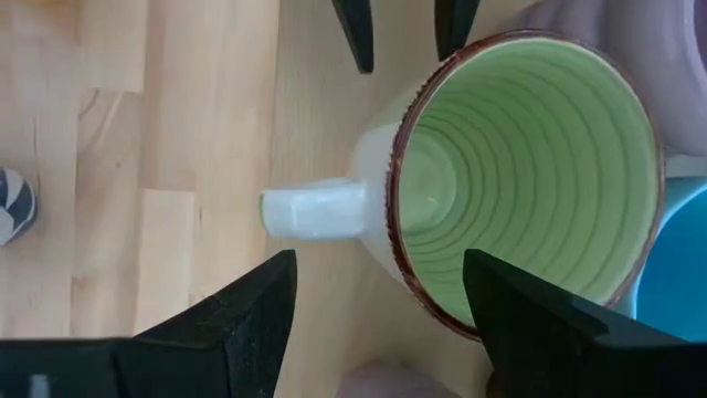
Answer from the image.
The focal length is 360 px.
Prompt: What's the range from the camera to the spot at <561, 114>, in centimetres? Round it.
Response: 13 centimetres

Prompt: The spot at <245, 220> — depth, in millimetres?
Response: 327 millimetres

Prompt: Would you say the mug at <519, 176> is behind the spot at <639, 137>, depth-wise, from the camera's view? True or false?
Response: true

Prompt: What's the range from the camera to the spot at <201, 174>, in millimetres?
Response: 315 millimetres

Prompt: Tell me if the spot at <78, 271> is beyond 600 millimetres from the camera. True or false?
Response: false

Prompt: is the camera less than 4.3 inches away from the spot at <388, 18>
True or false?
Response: false

